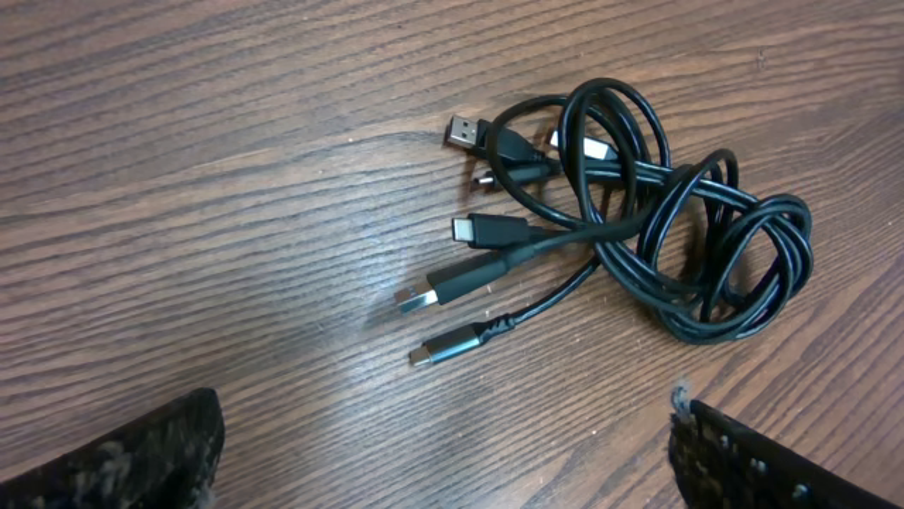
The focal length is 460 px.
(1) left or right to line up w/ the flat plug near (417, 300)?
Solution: left
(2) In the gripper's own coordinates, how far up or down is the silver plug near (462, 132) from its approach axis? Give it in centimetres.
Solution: 3.1 centimetres up
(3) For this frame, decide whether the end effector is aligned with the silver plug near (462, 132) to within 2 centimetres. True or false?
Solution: false
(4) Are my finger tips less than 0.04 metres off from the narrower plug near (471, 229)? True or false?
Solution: false
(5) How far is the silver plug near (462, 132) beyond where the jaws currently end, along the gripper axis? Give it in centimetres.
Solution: 13.8 centimetres
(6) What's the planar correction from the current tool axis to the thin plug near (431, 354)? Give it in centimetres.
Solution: 0.8 centimetres left and 4.4 centimetres down
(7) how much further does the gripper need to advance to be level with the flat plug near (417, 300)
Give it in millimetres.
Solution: 55 millimetres
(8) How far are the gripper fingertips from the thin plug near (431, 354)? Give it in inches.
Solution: 3.5 inches
